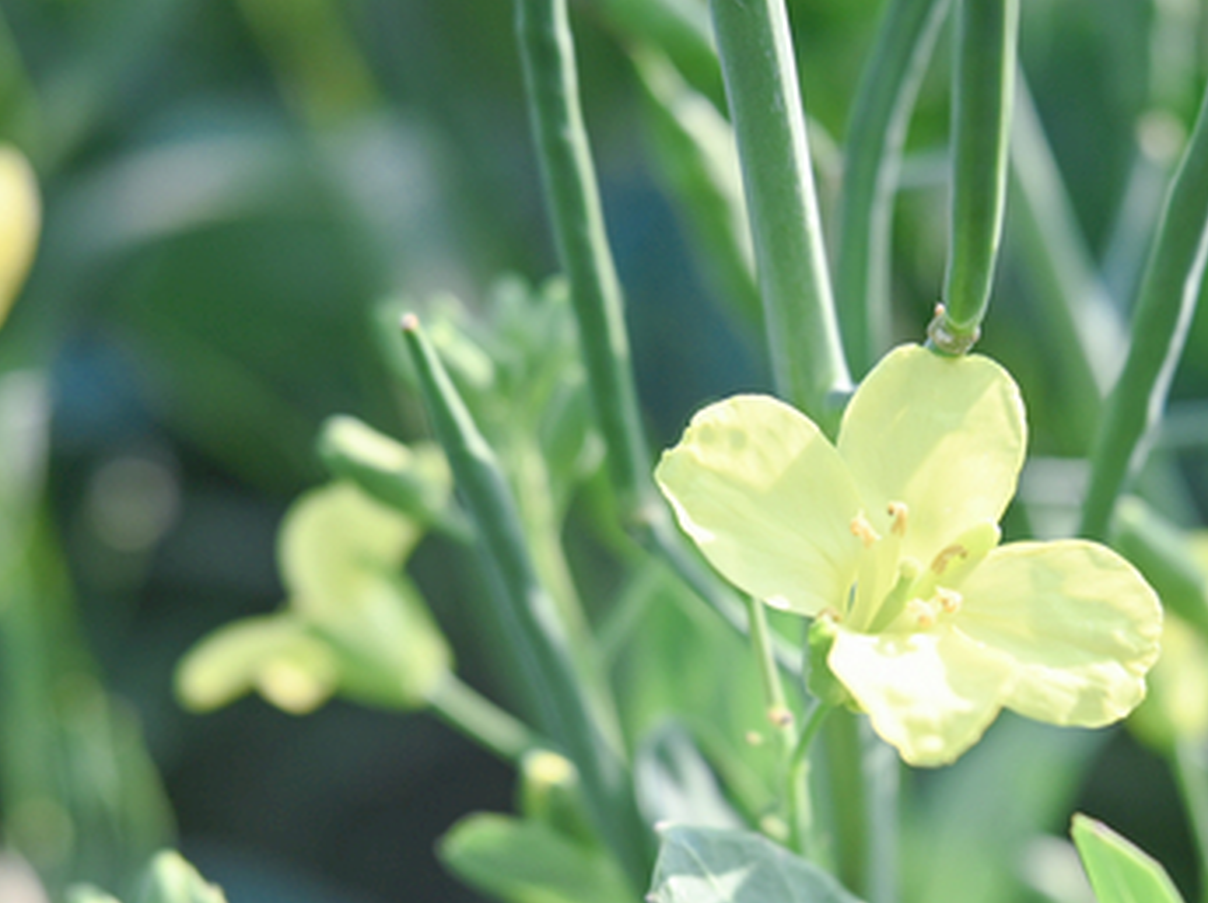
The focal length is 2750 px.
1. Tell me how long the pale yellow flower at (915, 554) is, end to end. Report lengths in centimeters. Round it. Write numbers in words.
three centimetres
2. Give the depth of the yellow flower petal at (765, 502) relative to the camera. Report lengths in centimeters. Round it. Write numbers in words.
fifteen centimetres
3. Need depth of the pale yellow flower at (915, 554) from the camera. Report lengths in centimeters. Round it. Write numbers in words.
fifteen centimetres
